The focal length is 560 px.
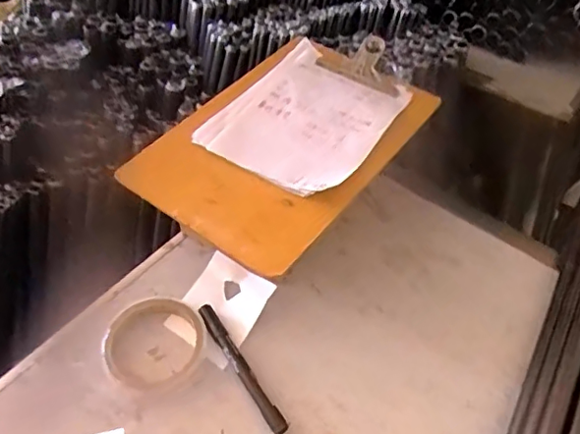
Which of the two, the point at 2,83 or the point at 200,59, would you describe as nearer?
the point at 2,83

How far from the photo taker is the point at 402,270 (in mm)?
578

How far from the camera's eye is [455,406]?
490 millimetres

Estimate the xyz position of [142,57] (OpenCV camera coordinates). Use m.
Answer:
(-0.244, -0.263, 0.920)

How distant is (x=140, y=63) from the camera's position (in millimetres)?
890

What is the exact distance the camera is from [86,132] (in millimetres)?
792

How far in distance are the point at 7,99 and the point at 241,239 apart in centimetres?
52.4

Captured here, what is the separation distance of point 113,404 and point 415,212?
1.190ft

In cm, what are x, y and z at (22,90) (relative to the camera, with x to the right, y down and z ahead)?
(-39.9, -18.8, 83.1)

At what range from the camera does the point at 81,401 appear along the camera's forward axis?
0.477 meters

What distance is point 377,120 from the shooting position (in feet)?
1.836

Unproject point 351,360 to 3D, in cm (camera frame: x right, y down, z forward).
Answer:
(5.7, 13.3, 51.7)

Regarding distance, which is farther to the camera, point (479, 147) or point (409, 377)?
point (479, 147)

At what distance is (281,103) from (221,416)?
305mm

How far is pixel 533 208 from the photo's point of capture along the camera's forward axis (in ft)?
3.262

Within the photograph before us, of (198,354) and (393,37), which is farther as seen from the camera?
(393,37)

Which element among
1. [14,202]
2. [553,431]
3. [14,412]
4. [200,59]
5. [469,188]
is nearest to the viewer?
[553,431]

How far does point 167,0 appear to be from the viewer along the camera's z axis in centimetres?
95.5

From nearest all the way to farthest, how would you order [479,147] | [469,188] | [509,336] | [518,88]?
[509,336]
[518,88]
[469,188]
[479,147]

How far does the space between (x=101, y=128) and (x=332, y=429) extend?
542 millimetres

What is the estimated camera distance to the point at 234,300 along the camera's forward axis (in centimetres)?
55.4

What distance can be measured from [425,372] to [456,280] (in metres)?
0.108

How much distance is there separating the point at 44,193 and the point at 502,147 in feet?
3.085
